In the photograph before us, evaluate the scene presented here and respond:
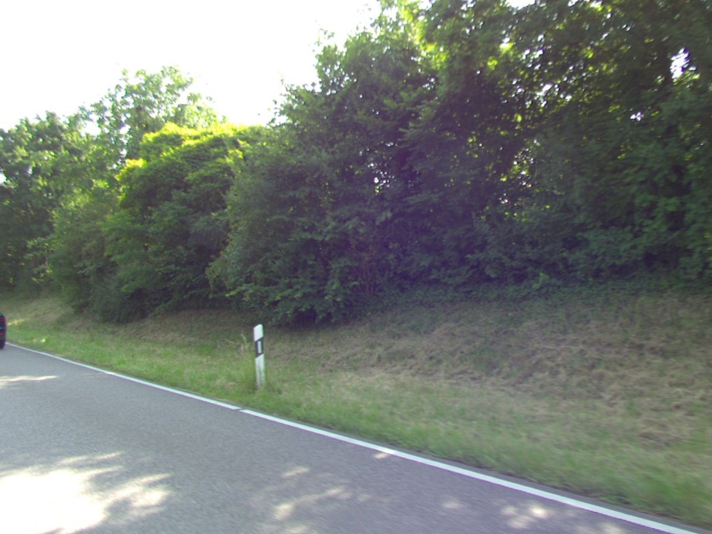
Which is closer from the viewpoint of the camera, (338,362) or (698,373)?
(698,373)

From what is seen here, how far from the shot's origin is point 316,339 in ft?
44.3

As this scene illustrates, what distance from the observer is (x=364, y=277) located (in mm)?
13746

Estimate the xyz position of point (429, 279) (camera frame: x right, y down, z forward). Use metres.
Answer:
(1.83, 0.31, 13.52)

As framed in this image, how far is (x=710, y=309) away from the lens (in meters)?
8.19

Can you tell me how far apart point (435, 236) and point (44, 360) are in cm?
1016

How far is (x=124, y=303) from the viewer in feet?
71.1

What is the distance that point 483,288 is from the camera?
1219 centimetres

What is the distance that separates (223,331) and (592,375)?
11837 mm

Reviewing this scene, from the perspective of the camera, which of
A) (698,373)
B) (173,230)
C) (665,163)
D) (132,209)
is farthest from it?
(132,209)

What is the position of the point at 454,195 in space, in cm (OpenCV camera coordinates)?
(232, -163, 1302)

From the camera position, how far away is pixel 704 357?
739 centimetres

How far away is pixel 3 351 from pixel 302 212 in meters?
9.19

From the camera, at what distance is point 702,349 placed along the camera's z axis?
24.7ft

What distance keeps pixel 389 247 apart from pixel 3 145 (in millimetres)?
34509

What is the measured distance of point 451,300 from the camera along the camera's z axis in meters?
12.5

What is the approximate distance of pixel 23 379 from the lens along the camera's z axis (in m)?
10.9

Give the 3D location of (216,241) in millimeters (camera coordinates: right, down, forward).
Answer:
(-4646, -842, 19362)

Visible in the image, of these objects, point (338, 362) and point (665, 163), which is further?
point (338, 362)

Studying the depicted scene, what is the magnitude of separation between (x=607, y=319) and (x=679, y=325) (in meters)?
1.17

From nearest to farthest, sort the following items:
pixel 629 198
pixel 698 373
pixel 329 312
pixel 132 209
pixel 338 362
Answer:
pixel 698 373 → pixel 629 198 → pixel 338 362 → pixel 329 312 → pixel 132 209

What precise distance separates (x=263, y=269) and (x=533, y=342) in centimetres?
783

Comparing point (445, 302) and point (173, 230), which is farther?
point (173, 230)
